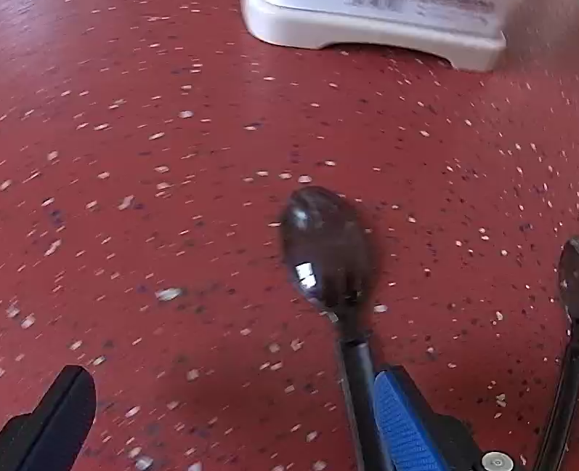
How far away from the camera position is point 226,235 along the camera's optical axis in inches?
6.35

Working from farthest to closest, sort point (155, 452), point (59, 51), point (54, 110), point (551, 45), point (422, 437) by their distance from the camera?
point (551, 45)
point (59, 51)
point (54, 110)
point (155, 452)
point (422, 437)

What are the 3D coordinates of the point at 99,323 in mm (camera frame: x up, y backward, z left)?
(-29, -137, 63)

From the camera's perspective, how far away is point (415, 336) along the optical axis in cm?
15.1

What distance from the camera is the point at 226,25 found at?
0.231 metres

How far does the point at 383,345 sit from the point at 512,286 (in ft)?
0.214

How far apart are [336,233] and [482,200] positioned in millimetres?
75

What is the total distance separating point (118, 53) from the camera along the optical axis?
0.210 meters

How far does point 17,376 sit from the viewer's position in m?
0.123

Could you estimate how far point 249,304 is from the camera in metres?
0.148

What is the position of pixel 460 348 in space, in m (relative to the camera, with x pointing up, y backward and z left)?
(-0.040, -0.150, -0.063)

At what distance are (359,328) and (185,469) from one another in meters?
0.072

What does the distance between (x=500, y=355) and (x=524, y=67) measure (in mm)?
204

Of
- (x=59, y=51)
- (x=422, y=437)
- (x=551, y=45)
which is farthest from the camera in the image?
(x=551, y=45)

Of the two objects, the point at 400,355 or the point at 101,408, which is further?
the point at 400,355

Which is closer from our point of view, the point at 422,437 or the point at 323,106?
the point at 422,437

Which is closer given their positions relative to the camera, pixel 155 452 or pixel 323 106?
pixel 155 452

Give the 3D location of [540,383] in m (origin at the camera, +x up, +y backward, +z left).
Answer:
(-0.055, -0.147, -0.098)

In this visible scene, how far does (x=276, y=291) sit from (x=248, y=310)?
0.012 m

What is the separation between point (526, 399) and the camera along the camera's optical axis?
0.469 feet

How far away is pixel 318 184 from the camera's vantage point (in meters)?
0.179

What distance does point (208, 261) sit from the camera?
0.508 ft

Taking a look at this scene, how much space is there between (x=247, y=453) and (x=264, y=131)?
0.128 m
